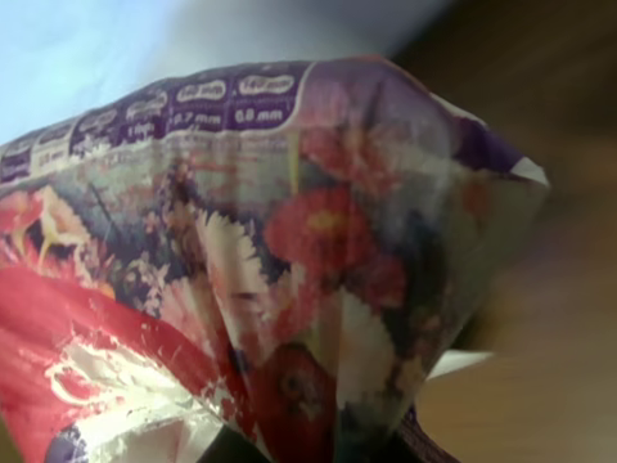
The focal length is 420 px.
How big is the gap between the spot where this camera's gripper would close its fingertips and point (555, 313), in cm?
13.3

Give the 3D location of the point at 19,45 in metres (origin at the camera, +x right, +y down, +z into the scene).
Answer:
(-0.117, -0.075, 0.163)

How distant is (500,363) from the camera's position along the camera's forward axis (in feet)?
0.63

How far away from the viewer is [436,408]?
21.7 cm

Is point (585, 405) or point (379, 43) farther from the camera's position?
point (379, 43)

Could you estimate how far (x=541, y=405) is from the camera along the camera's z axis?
18.0 centimetres

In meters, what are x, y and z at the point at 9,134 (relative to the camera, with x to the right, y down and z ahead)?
(-0.144, -0.047, 0.195)

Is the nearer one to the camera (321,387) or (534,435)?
(321,387)

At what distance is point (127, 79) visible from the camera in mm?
189

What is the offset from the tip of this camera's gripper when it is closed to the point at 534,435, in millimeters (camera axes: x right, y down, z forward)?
(101, 54, 87)

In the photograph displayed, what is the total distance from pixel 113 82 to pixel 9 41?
0.136 ft

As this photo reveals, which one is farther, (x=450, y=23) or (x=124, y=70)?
(x=450, y=23)

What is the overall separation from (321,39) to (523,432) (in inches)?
8.10

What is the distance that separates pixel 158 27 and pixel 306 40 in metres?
0.07

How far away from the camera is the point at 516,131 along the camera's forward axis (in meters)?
0.18

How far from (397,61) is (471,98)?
5.1 centimetres

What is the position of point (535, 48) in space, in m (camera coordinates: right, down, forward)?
(0.096, -0.078, 0.178)

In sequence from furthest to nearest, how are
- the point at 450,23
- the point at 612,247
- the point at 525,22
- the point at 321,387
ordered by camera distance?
the point at 450,23 > the point at 525,22 > the point at 612,247 > the point at 321,387

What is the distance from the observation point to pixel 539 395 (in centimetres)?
18.0

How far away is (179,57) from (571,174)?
175mm

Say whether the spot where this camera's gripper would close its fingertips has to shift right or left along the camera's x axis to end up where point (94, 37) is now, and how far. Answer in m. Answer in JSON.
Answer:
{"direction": "left", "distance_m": 0.086}

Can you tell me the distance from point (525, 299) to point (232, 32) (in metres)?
0.18

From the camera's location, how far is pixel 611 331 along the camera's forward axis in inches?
6.35

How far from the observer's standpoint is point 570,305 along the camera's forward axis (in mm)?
171

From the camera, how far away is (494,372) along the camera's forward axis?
195mm

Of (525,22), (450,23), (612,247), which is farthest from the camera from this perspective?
(450,23)

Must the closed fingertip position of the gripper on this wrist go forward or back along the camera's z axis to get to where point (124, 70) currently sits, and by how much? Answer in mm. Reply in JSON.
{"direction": "forward", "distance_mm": 91}
